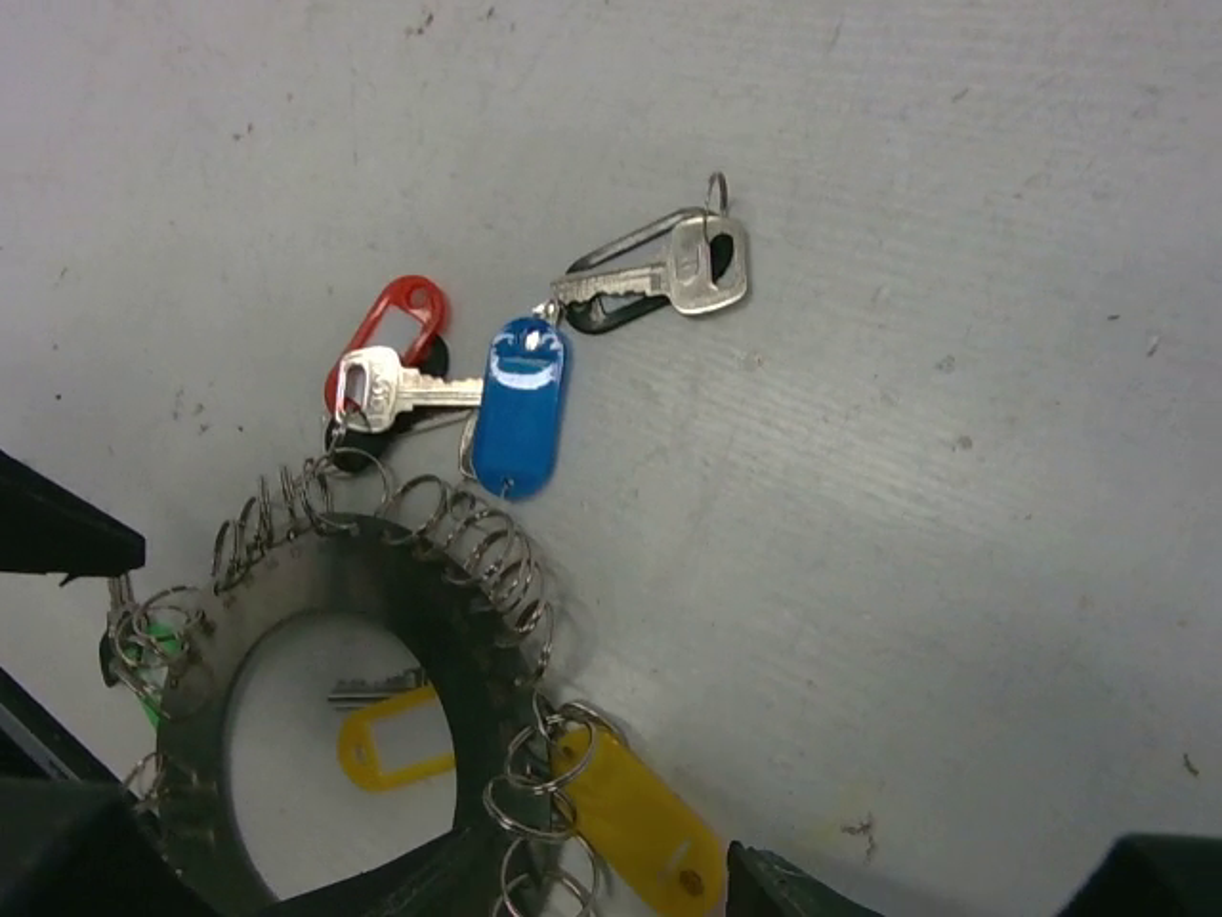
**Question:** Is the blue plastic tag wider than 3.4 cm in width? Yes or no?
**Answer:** no

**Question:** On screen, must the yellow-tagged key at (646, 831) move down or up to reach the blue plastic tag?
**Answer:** up

